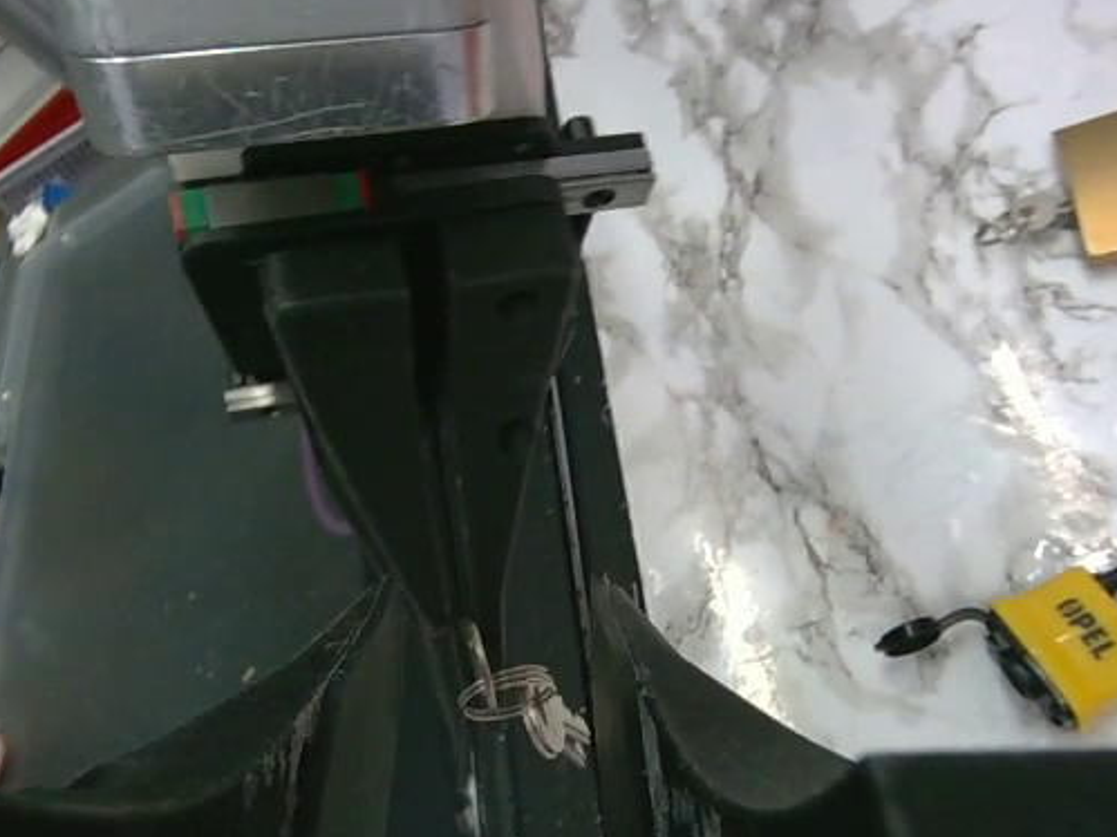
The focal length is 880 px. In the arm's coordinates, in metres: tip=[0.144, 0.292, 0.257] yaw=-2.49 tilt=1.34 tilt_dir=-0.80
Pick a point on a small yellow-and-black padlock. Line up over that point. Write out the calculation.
Small yellow-and-black padlock: at (1066, 641)
Spot straight below the gripper: (814, 767)
Gap right in the picture ≈ 0.094 m
Gap up in the picture ≈ 0.030 m
Picture right, in the arm's axes = (cos(yaw), sin(yaw)) = (cos(-2.49), sin(-2.49)) = (-0.795, -0.606)
Picture up, in the arm's axes = (-sin(yaw), cos(yaw)) = (0.606, -0.795)
Move = gap right · picture right + gap up · picture up = 0.094 · (-0.795, -0.606) + 0.030 · (0.606, -0.795) = (-0.057, -0.081) m
New position = tip + move = (0.144, 0.292) + (-0.057, -0.081) = (0.087, 0.211) m
Distance to move = √((-0.057)² + (-0.081)²) = 0.099 m
Lined up to begin with (within 0.02 m)? 0.099 ≥ 0.02, so no
